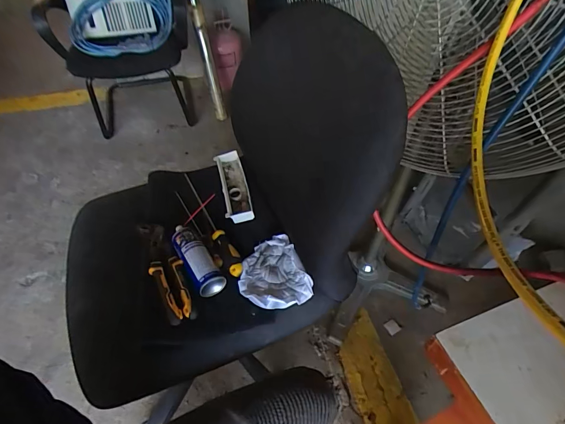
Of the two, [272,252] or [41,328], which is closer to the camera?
[272,252]

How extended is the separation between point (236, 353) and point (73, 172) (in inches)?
54.46

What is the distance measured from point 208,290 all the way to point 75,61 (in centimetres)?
131.1

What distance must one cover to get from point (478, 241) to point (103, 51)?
1.61 m

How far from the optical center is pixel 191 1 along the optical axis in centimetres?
156.2

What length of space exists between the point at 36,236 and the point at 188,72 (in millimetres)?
1188

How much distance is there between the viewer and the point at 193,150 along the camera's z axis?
173.7cm

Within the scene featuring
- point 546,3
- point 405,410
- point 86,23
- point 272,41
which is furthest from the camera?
point 86,23

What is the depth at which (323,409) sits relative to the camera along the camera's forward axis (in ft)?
1.84

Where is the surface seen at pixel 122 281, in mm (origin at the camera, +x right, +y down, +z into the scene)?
(-306, 134, 670)

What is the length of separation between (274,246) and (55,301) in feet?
3.05

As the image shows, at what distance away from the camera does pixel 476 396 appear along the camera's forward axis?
0.36m

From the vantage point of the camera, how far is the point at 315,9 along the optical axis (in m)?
0.56

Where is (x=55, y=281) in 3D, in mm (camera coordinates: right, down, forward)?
(-802, 245, 1237)

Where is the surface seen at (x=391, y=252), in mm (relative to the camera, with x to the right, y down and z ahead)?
(408, 153, 1315)

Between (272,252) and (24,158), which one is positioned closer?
(272,252)

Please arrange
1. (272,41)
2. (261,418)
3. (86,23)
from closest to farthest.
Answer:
(261,418) < (272,41) < (86,23)

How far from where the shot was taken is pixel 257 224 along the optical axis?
0.76 metres

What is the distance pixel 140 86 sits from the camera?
1931mm

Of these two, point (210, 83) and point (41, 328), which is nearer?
point (41, 328)

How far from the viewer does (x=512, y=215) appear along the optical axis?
40.94 inches

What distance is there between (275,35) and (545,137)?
47.0 cm

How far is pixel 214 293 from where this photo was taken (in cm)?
65.4
